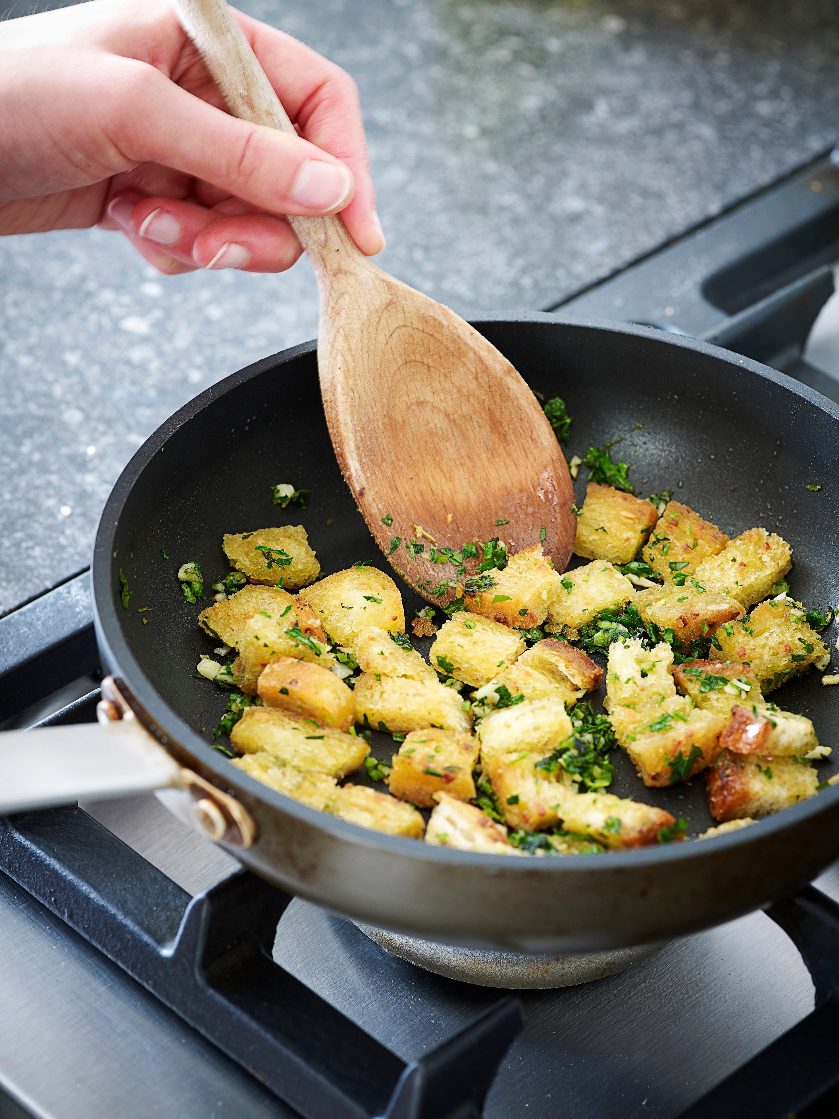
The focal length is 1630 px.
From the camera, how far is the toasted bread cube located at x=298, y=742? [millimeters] 363 mm or so.
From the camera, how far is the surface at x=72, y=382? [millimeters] 485 mm or so.
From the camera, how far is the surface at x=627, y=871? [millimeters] 288 mm or so.
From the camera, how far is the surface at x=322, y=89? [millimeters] 432 mm or so.
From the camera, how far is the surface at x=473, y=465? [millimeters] 414 mm or so.
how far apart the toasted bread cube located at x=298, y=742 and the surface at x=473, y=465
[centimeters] My estimate is 9.2 cm.
